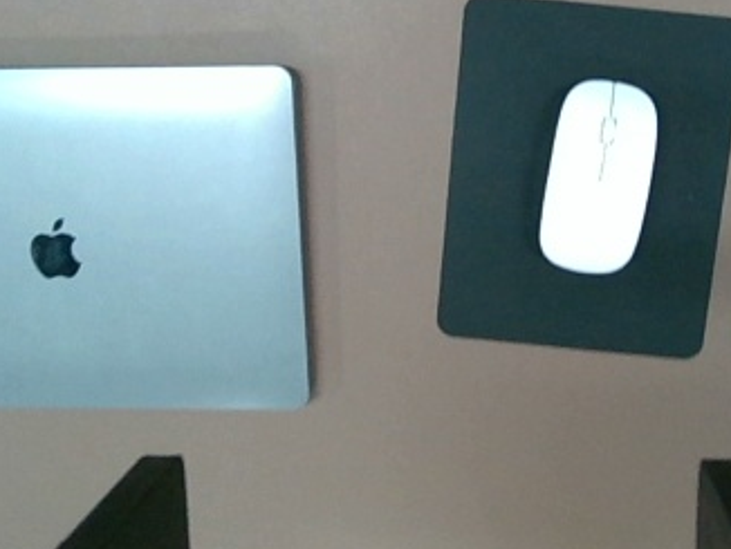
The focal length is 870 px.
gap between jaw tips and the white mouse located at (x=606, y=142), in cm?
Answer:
About 34.6 centimetres.
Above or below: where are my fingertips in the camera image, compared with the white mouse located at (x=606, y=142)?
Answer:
Below.
